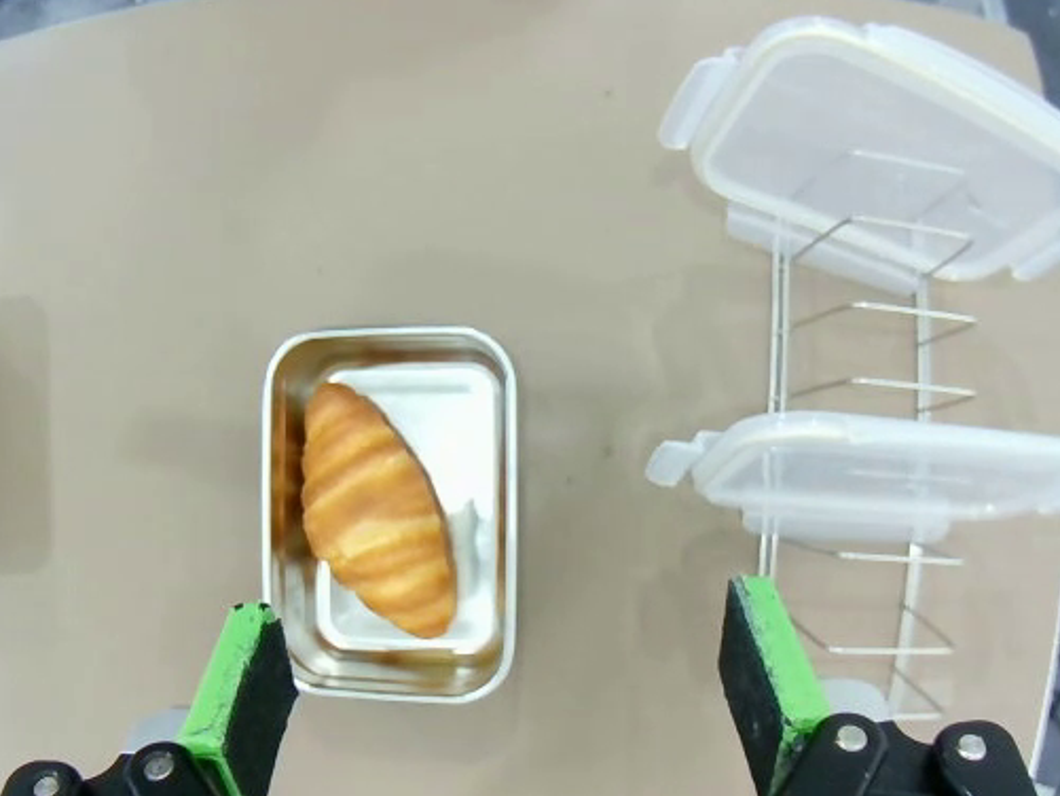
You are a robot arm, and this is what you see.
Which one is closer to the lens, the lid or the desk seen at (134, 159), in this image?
lid

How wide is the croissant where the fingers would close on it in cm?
7.0

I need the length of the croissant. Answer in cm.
13.2

